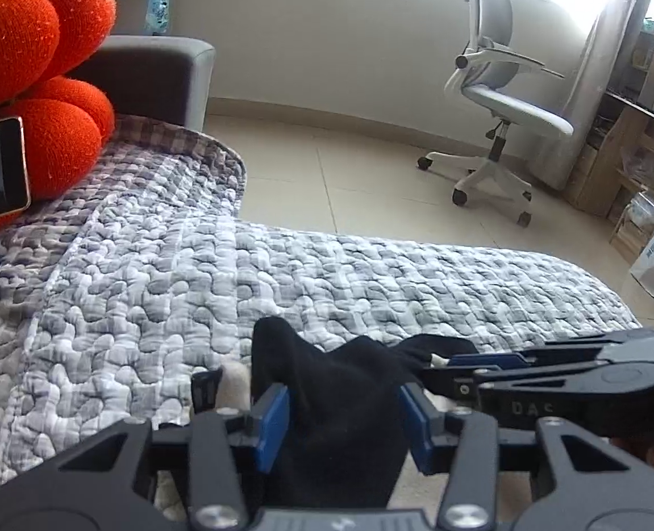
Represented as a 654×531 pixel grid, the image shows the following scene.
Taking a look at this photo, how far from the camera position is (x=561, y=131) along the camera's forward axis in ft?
4.675

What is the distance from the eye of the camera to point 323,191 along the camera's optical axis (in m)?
1.504

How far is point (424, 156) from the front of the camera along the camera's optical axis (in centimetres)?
192.6

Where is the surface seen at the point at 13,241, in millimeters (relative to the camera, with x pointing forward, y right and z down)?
(319, -294, -28)

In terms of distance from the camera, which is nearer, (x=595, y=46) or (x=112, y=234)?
(x=112, y=234)

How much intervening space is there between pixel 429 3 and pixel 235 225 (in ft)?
6.587

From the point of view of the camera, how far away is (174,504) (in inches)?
6.57

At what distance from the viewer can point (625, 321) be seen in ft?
1.330

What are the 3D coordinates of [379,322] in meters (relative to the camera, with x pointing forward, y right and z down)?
(0.317, 0.039, 0.043)

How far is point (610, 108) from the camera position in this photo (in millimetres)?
1888

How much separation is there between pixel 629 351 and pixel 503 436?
137 mm

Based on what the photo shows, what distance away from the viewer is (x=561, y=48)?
1.885 meters

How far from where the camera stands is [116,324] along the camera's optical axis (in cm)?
25.4

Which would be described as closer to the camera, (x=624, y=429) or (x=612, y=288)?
(x=624, y=429)

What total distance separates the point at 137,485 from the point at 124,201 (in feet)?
1.298

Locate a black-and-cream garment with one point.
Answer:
(342,405)

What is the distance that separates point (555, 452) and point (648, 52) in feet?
9.404

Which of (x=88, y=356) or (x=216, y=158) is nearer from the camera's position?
(x=88, y=356)
